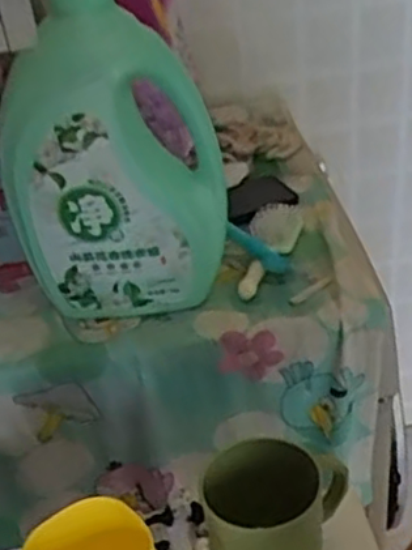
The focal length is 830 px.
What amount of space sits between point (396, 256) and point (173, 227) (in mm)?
819

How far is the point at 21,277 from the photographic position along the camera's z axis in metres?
1.034

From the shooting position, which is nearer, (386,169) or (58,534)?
(58,534)

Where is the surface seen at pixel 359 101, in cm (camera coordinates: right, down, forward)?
(26.0, -29.2, 142.9)

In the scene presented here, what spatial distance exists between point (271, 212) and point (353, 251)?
0.423 ft

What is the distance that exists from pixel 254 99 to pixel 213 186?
477 millimetres

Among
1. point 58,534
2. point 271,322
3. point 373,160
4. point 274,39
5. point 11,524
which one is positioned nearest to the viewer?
point 58,534

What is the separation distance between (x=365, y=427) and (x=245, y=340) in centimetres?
21.5

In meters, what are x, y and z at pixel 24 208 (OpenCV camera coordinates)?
(-0.188, -0.067, 0.881)

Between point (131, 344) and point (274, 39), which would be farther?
point (274, 39)

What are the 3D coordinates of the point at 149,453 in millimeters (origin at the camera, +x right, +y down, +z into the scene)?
(-67, 211, 961)

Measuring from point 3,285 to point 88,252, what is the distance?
0.208m

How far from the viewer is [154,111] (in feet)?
3.502

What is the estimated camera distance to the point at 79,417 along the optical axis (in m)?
0.920

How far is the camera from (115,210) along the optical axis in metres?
0.856

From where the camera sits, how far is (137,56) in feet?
2.692

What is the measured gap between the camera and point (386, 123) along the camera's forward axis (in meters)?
1.458

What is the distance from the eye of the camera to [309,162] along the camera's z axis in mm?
1186

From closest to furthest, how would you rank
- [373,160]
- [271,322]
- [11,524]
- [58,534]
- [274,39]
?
[58,534] < [271,322] < [11,524] < [274,39] < [373,160]

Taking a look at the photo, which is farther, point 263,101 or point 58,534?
point 263,101

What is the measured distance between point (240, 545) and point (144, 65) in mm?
490

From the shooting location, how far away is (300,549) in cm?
54.8

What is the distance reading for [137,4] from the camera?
3.505 feet
